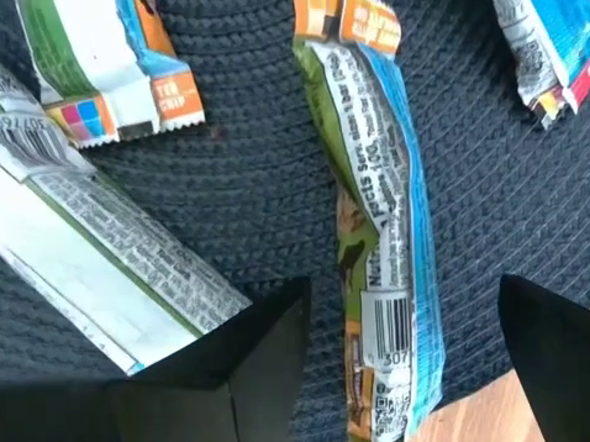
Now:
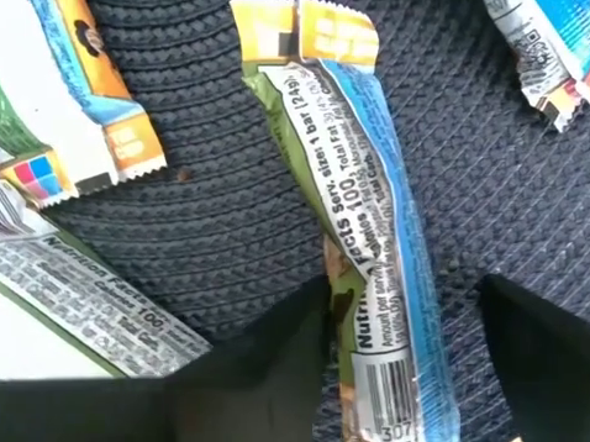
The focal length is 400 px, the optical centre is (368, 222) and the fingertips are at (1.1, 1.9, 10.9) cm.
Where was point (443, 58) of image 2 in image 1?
[454, 56]
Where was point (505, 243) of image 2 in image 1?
[491, 220]
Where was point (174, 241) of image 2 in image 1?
[201, 191]
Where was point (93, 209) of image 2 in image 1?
[128, 155]
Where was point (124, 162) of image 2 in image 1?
[165, 113]
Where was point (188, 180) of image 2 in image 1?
[219, 137]
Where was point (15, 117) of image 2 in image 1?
[73, 61]
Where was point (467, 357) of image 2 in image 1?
[451, 315]
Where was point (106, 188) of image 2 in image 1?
[146, 136]
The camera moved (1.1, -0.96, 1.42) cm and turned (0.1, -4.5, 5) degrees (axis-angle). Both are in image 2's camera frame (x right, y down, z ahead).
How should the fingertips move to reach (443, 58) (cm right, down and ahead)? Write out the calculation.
Match in image 1: (454, 56)
Lens distortion: small
Corrected for the turn = (454, 56) rotated by (-0.1, 4.5, -5) degrees = (472, 45)
Parallax in x = 472 − 443 = 29 px
Pixels from centre = 472 − 368 = 104 px
Depth = (focal length × move right − pixels from centre × move ahead) ÷ parallax = (400 × 1.1 − 104 × 1.42) ÷ 29 = (440 − 147.68) ÷ 29 = 292.32 ÷ 29 = 10.1 cm
Right of the camera = (x − centre x) × depth ÷ focal length = (443 − 368) × 10.1 ÷ 400 = 1.9 cm
Down from the camera = (y − centre y) × depth ÷ focal length = (58 − 222) × 10.1 ÷ 400 = -4.1 cm
From the fingertips = (right, down, depth) − fingertips = (1.9, -4.1, 10.1) − (1.1, 1.9, 10.9) = (0.8, -6.0, -0.8) cm
If I closed now, would that point be between the fingertips? no
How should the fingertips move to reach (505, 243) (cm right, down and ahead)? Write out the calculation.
Match in image 1: (491, 220)
Lens distortion: small
Corrected for the turn = (491, 220) rotated by (-0.1, 4.5, -5) degrees = (526, 208)
Parallax in y = 208 − 243 = -35 px
Pixels from centre = 208 − 222 = -14 px
Depth = (focal length × move down − pixels from centre × move ahead) ÷ parallax = (400 × (-0.96) − (-14) × 1.42) ÷ (-35) = (-384 − (-19.88)) ÷ (-35) = -364.12 ÷ (-35) = 10.4 cm
Right of the camera = (x − centre x) × depth ÷ focal length = (505 − 368) × 10.4 ÷ 400 = 3.6 cm
Down from the camera = (y − centre y) × depth ÷ focal length = (243 − 222) × 10.4 ÷ 400 = 0.5 cm
From the fingertips = (right, down, depth) − fingertips = (3.6, 0.5, 10.4) − (1.1, 1.9, 10.9) = (2.5, -1.4, -0.5) cm
If I closed now, would that point be between the fingertips? maybe
